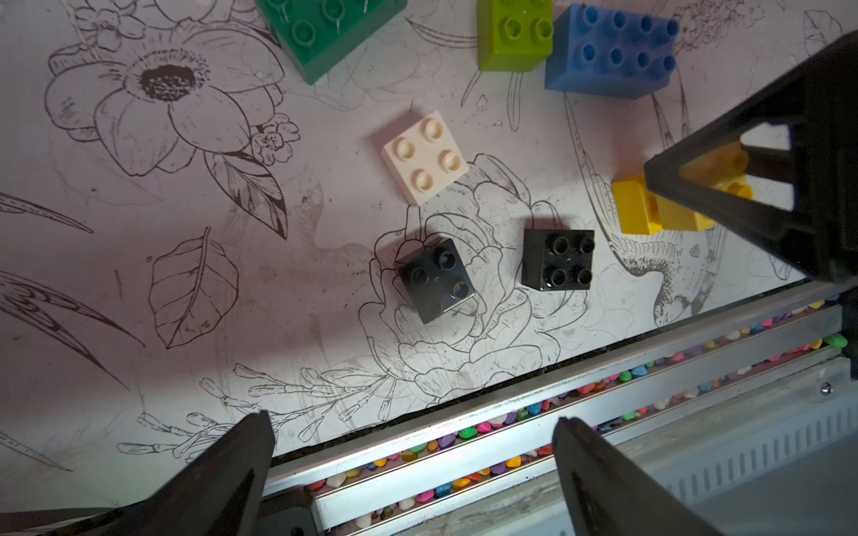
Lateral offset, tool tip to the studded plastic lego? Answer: Right: 0.4 inches.
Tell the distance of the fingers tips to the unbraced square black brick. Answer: 4.6 inches.
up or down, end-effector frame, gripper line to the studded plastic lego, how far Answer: Up: 0.5 inches.
